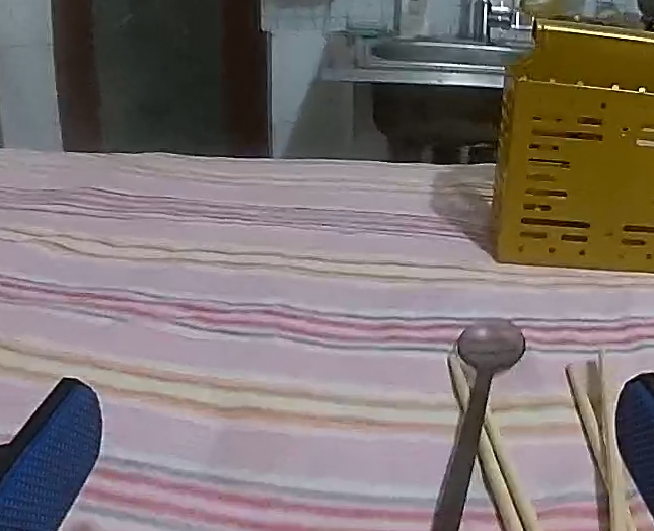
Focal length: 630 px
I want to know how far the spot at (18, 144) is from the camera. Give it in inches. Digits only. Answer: 70.5
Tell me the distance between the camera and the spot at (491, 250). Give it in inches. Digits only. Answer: 17.4
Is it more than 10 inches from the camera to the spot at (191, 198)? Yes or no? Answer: yes
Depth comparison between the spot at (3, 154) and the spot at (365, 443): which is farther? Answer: spot at (3, 154)
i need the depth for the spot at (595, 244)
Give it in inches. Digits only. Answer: 16.2
